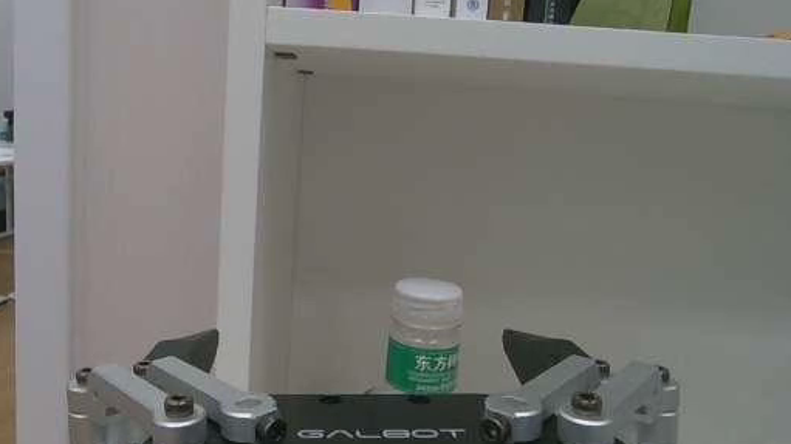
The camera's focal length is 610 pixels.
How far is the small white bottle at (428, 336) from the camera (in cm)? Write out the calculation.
True size ≈ 3.9 cm
Opposite edges: (388, 333), (459, 339)
Apparent size = √((459 − 388)² + (339 − 333)²) = 71 px
Distance = focal length × true size / apparent size = 610 × 3.9 / 71 = 33.5 cm
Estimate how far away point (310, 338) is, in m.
0.562
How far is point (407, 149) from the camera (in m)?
0.535
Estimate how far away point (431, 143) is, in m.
0.534
